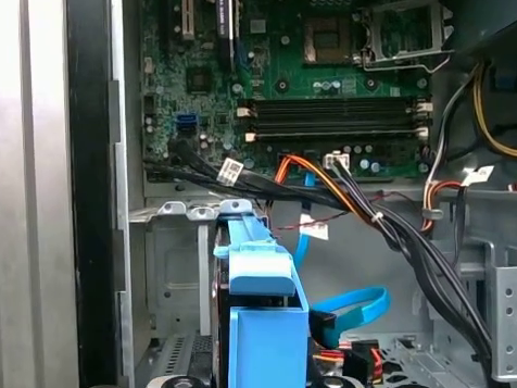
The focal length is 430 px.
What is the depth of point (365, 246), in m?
0.39
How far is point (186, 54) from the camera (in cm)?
36.8
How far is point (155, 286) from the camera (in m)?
0.39
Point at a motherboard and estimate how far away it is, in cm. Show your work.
Location: (294, 37)
Opposite edges: (142, 52), (443, 52)
Size in pixels = 443 - 142 = 301 px
Real size ≈ 24.5 cm
Distance = focal length × real size / size in pixels = 430 × 24.5 / 301 = 35.0 cm
